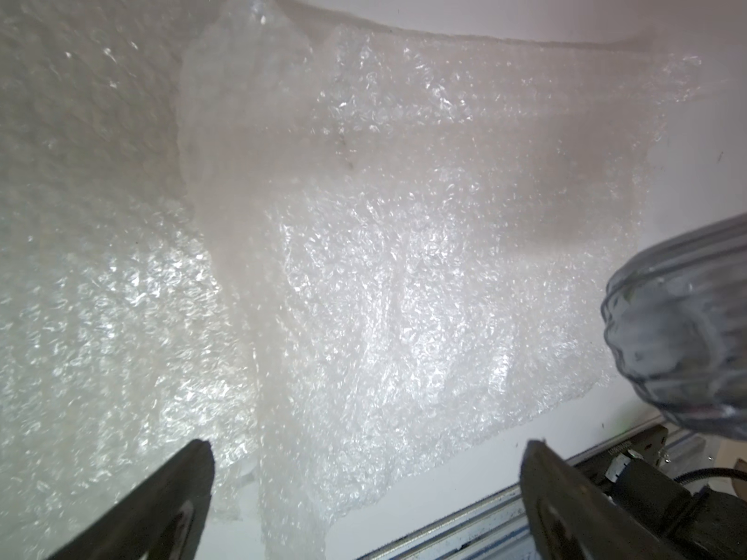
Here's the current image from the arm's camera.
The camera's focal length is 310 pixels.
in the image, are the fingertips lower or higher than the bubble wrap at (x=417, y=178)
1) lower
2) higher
1)
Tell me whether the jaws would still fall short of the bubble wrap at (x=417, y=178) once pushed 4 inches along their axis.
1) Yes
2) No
1)
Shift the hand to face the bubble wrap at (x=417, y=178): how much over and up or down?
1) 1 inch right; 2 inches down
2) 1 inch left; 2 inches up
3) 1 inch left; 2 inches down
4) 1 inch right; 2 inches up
4)
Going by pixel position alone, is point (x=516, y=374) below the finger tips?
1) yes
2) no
2)
